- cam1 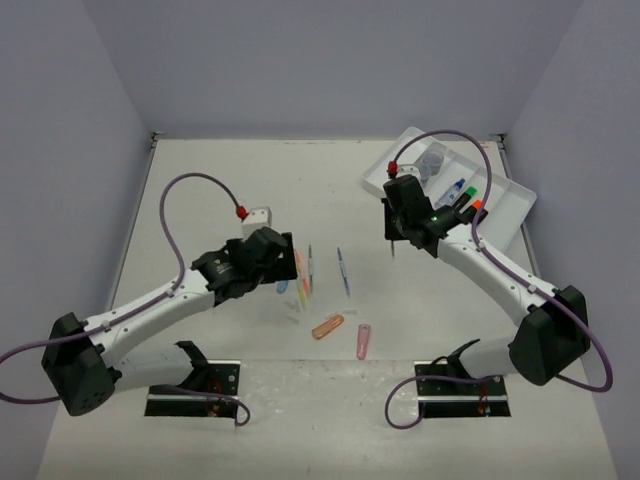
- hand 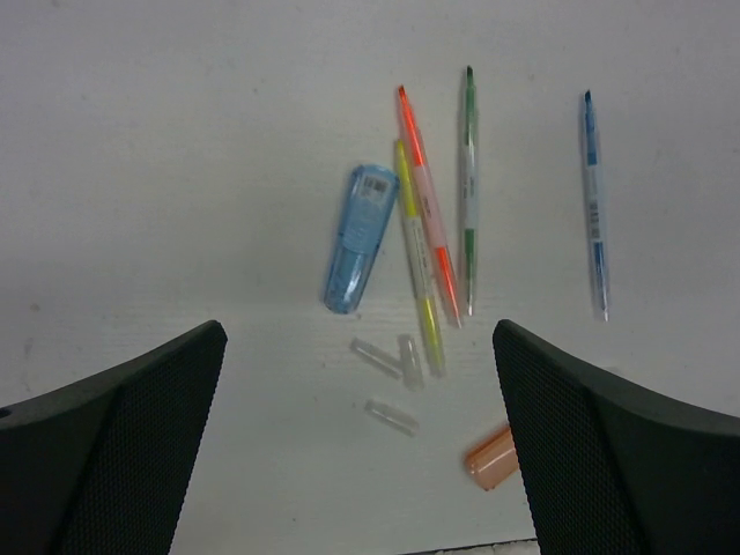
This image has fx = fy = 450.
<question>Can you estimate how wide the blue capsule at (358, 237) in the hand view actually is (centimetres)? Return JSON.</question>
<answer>{"result_cm": 2.5}</answer>
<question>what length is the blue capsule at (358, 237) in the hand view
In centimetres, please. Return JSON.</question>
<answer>{"result_cm": 8.5}</answer>
